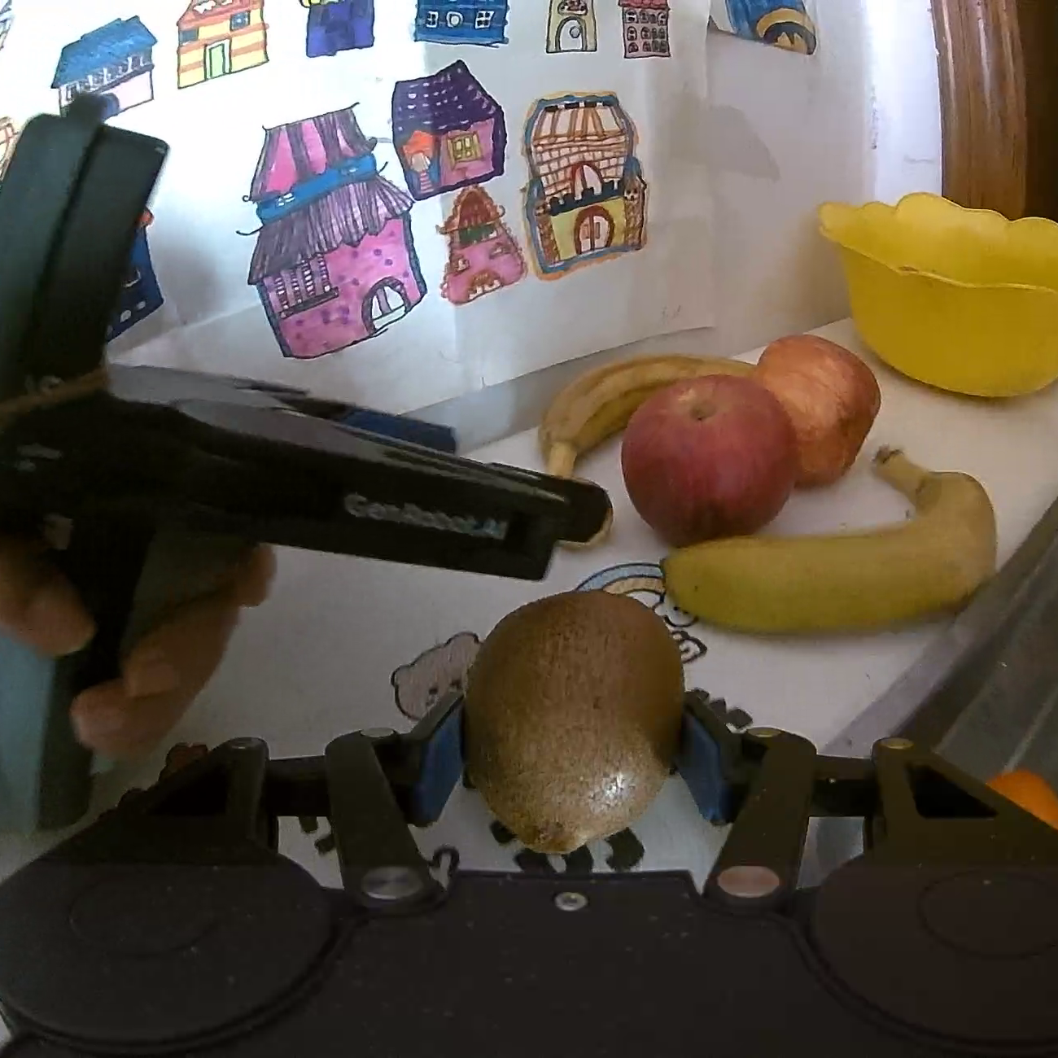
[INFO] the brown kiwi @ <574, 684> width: 1.7 inches
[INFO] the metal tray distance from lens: 6.1 inches
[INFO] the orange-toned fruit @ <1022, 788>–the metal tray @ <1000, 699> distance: 2.3 inches
